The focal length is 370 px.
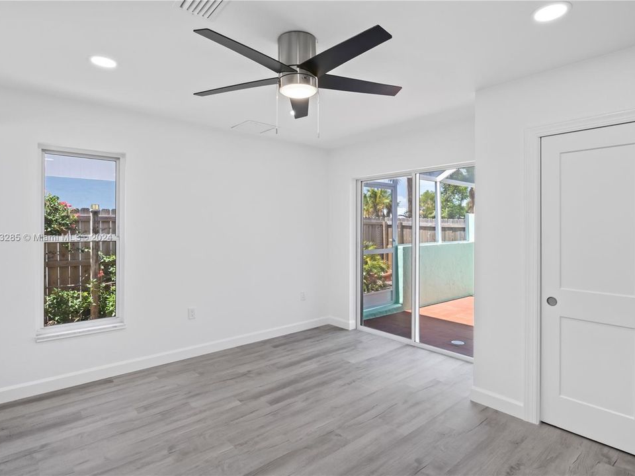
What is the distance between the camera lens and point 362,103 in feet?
11.0

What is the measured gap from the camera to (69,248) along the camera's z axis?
11.5 ft

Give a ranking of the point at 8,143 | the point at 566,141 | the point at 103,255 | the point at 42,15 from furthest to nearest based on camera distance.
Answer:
1. the point at 103,255
2. the point at 8,143
3. the point at 566,141
4. the point at 42,15

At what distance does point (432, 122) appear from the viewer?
3.95 m

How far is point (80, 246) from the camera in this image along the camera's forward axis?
3.58 meters

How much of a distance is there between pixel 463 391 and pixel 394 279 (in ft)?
6.08

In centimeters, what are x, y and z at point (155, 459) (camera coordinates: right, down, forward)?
(-101, 138, 235)

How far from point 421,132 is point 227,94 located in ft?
7.28

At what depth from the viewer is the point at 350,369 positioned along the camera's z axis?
374cm

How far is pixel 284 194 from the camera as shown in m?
4.95

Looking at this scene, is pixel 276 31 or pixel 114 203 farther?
pixel 114 203

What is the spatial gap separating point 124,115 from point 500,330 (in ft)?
12.8

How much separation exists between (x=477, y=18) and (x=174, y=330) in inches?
150

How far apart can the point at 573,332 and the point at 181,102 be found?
3639 millimetres

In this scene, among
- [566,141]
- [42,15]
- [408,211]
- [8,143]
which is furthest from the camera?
[408,211]

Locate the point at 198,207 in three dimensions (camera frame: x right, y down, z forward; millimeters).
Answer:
(-1322, -334, 4174)

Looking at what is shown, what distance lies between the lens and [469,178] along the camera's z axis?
3.97 m

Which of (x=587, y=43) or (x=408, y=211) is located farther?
(x=408, y=211)

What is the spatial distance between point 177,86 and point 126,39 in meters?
0.72

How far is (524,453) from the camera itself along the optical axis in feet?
7.63

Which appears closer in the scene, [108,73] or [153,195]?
[108,73]

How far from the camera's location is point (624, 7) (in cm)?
187

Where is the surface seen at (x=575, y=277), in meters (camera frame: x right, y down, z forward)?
(1.78, 0.28, 2.53)
